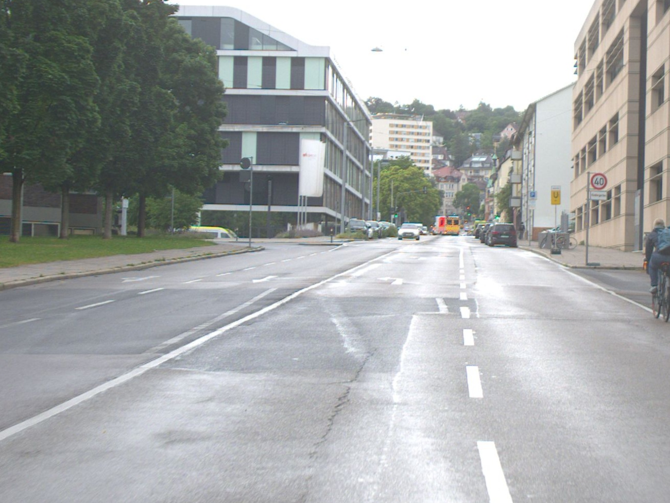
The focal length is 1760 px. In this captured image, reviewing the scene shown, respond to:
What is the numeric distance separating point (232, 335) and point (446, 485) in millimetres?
12123

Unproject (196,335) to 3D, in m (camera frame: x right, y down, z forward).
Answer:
(-1.73, 1.05, 22.12)

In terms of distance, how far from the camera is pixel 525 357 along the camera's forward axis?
19.2 metres

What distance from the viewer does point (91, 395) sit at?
49.3 feet

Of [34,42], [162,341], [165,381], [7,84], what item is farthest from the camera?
[34,42]

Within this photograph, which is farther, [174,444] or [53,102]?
[53,102]

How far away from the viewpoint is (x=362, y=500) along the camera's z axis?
9522 mm

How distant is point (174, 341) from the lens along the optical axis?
21.2 metres

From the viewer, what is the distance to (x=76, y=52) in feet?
222

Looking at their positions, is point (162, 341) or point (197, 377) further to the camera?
point (162, 341)

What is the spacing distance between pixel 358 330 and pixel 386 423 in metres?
10.3

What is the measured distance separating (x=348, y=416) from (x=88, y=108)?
5510 cm

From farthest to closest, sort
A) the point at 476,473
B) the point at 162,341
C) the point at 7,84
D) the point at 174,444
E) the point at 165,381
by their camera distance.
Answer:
the point at 7,84
the point at 162,341
the point at 165,381
the point at 174,444
the point at 476,473

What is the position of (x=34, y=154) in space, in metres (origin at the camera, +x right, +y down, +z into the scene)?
(-11.43, -3.68, 67.12)

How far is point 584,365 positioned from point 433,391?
3775mm

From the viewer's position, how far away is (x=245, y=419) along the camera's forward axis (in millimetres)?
13439

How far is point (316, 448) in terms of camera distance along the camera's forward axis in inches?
458

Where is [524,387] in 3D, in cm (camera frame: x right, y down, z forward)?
(171, 123, 1599)

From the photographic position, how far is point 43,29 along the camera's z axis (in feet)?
220

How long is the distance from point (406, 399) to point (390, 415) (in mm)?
1319

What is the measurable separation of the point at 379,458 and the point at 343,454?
256 mm

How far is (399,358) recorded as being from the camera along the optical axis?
62.1 ft
